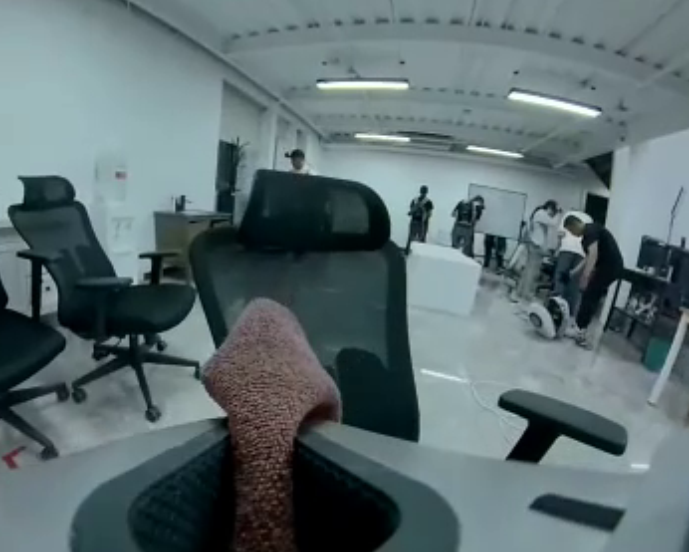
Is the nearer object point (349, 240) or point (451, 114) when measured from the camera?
point (349, 240)

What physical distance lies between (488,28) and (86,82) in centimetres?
365.3

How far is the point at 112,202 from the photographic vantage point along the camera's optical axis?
194.0cm

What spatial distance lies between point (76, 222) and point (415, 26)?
3.386 metres

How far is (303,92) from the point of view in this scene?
4.539 m

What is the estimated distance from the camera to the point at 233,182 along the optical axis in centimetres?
410.1

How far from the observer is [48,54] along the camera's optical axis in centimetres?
114.7

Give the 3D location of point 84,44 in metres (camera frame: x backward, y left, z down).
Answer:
(-1.397, 1.887, -1.885)

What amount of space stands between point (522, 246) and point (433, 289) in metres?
2.535

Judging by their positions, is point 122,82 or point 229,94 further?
point 229,94

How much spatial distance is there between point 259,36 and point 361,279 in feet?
11.827

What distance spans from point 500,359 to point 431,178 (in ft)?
13.332

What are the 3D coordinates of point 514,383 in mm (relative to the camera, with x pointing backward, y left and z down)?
(-2098, -1247, 751)

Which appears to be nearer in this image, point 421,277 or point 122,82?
point 122,82

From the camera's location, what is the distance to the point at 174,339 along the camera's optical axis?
5.740ft

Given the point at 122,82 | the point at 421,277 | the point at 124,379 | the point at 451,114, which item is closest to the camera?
the point at 124,379

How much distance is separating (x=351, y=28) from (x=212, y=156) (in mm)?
2212

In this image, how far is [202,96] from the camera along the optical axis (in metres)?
2.951

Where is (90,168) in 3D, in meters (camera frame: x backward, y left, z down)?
(-1.778, 2.006, -0.909)

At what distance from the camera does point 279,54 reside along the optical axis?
333.1 centimetres

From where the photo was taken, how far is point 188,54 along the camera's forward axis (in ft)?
8.367

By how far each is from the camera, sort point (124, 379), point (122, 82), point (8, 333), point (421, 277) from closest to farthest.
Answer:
point (8, 333) < point (124, 379) < point (122, 82) < point (421, 277)

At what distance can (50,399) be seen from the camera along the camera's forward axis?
888 mm
